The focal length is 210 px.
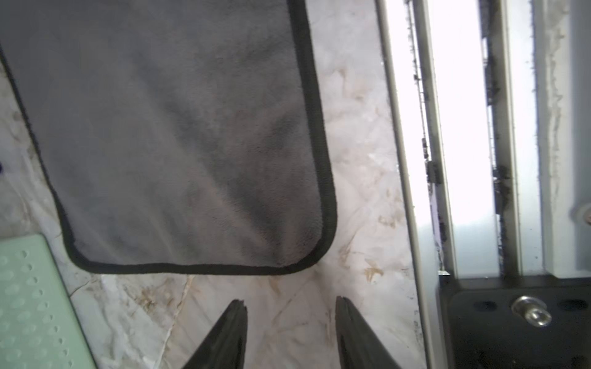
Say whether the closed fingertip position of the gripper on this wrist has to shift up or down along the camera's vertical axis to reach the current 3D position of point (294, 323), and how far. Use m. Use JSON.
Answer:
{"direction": "down", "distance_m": 0.045}

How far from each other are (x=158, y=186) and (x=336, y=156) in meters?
0.142

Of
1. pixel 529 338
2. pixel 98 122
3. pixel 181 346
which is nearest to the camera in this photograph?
pixel 529 338

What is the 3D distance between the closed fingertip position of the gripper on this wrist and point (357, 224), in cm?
6.2

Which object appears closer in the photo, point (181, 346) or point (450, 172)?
point (450, 172)

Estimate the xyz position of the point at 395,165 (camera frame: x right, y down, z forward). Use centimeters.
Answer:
(5.9, -1.3, 11.9)

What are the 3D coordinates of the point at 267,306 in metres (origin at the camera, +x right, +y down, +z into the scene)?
(-0.020, 0.085, 0.162)

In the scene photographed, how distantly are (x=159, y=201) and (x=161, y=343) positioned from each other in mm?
139

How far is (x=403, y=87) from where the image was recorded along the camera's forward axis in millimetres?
111

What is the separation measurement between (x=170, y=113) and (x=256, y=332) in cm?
17.2

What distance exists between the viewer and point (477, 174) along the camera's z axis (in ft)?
0.359

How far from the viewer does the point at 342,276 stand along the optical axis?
140 millimetres

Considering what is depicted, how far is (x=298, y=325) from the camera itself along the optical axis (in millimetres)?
157

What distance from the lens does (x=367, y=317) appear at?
5.54 inches

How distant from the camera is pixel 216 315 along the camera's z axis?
0.178 m

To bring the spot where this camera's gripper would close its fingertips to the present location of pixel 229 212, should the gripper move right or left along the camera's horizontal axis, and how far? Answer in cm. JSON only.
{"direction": "left", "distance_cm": 4.7}

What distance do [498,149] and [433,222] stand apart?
0.046 meters

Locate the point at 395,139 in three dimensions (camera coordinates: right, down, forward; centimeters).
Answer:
(5.8, -2.6, 11.7)

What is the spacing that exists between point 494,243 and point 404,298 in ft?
0.190

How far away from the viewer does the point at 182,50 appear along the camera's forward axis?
0.453 feet

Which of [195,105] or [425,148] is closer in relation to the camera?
[425,148]

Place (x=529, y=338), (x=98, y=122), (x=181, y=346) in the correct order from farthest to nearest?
1. (x=181, y=346)
2. (x=98, y=122)
3. (x=529, y=338)

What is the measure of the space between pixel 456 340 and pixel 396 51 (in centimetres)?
15.4

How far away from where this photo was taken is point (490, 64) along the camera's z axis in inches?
3.95

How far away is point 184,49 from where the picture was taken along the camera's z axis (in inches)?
5.41

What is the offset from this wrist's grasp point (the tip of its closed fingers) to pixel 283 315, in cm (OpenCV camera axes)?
(-0.7, 4.1, 6.4)

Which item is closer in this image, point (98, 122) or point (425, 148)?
point (425, 148)
